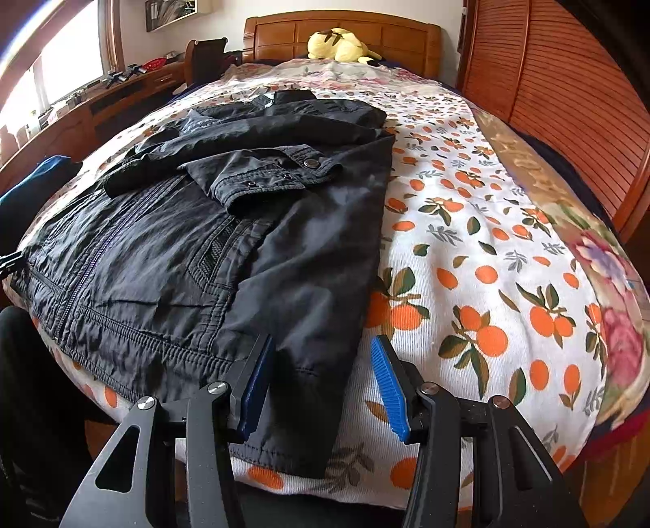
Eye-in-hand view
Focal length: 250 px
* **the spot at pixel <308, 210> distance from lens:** 20.6 cm
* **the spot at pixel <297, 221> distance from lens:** 19.5 cm
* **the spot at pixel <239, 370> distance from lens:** 9.7 cm
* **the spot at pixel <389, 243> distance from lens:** 19.6 cm
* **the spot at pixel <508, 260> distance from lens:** 18.0 cm
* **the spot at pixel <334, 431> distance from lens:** 11.8 cm
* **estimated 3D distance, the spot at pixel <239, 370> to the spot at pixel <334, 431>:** 6.5 cm
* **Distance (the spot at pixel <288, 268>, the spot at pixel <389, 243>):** 8.7 cm
